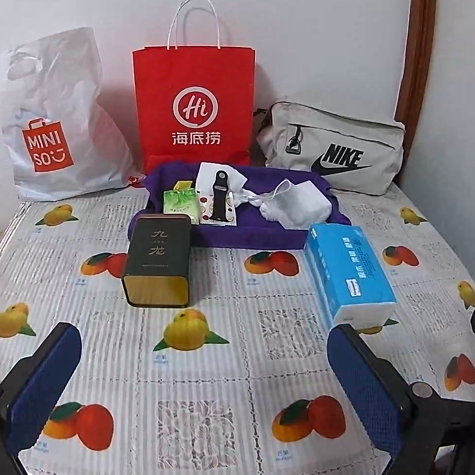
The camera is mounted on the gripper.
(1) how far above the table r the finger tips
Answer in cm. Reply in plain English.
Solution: The tips are 20.3 centimetres up.
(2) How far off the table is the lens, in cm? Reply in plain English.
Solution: The camera is at 31.4 centimetres.
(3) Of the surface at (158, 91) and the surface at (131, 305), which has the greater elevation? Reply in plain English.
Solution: It's the surface at (158, 91).
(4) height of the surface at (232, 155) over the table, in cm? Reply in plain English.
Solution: Its height is 5.5 centimetres.
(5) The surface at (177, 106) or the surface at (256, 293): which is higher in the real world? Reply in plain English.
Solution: The surface at (177, 106) is higher.
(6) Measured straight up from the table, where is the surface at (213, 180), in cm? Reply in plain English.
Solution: Its height is 6.1 centimetres.
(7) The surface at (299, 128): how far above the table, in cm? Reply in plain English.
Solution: Its height is 11.9 centimetres.
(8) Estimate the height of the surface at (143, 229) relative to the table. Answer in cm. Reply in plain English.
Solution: It's 6.2 centimetres up.
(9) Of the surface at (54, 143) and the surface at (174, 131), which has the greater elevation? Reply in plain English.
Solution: It's the surface at (54, 143).
